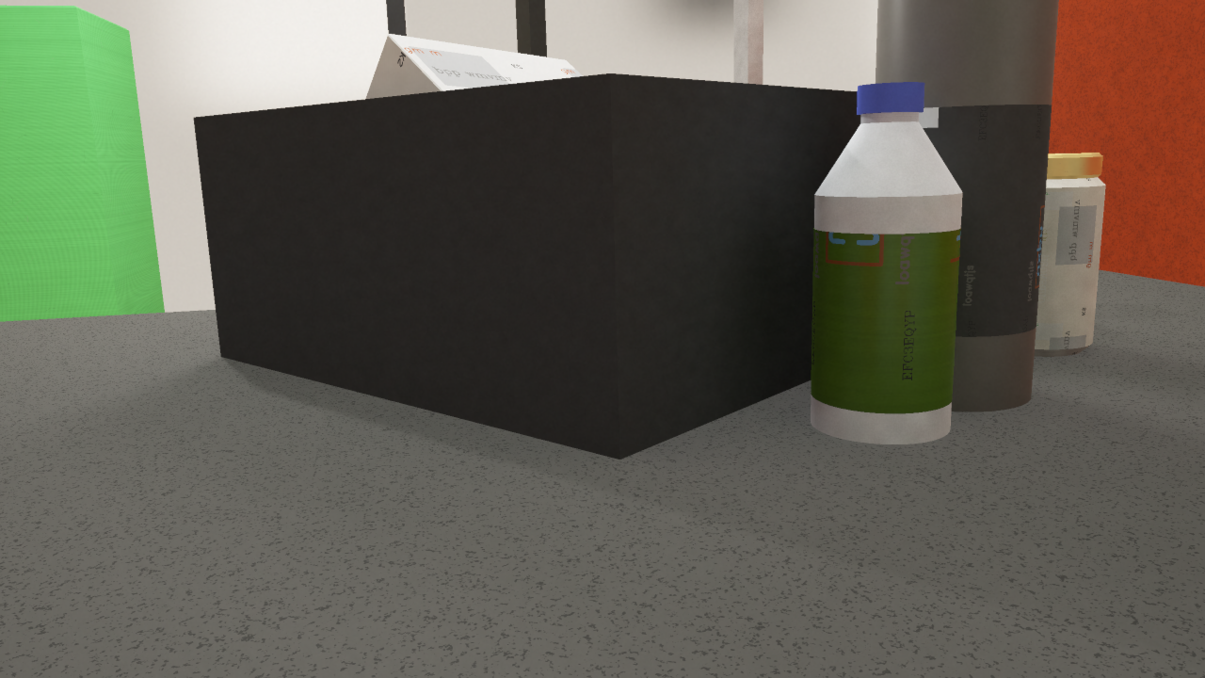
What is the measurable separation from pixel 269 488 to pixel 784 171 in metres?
0.307

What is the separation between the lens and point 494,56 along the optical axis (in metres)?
0.604

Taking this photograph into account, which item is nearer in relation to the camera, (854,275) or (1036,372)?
(854,275)

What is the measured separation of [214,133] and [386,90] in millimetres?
138

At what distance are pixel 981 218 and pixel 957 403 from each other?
0.314 ft

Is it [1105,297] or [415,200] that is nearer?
[415,200]

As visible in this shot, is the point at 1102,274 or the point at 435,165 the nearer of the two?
the point at 435,165

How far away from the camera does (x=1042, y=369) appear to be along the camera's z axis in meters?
0.553

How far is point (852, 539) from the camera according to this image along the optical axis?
12.64 inches

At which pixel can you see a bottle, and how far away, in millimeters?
(886, 279), 407 millimeters

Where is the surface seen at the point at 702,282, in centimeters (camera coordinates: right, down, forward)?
(5.0, -2.8, 44.6)

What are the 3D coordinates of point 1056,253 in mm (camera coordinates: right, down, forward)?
(286, -54, 566)

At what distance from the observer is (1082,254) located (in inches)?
22.36

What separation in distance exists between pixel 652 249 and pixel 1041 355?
0.319 meters

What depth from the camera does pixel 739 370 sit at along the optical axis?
0.481m

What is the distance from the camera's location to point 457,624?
270 mm

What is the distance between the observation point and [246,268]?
610 millimetres

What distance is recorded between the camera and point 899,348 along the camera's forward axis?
412 mm
